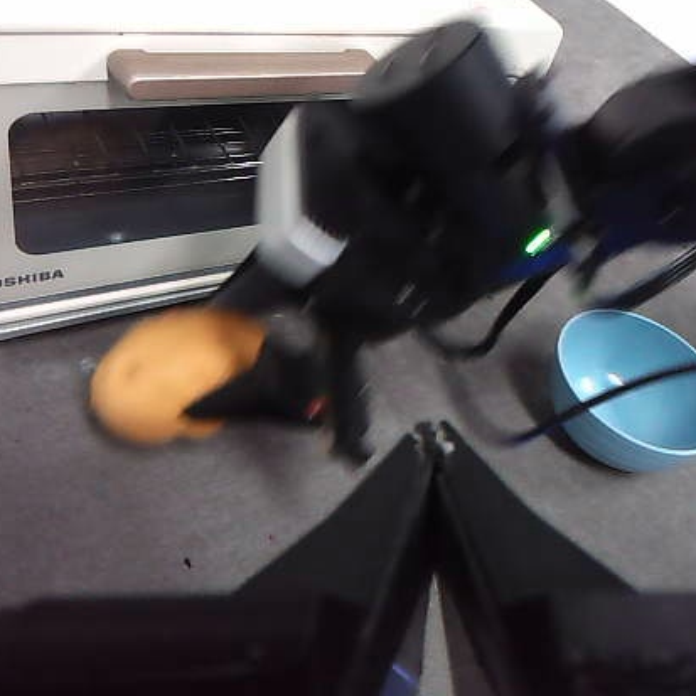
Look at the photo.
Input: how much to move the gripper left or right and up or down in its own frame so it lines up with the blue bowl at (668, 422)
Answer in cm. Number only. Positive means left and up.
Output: [-15.9, -19.3]
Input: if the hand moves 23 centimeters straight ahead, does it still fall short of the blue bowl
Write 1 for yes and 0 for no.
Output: 1
